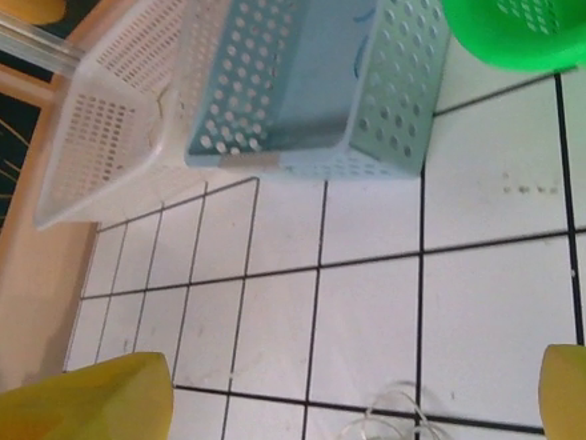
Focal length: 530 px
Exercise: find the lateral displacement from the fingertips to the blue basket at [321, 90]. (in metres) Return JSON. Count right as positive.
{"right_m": -0.021}
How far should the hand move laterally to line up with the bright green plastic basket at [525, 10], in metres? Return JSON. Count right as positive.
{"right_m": 0.098}
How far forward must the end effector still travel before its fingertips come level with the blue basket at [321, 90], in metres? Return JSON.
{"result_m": 0.401}
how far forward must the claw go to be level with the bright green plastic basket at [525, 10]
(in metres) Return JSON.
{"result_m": 0.231}
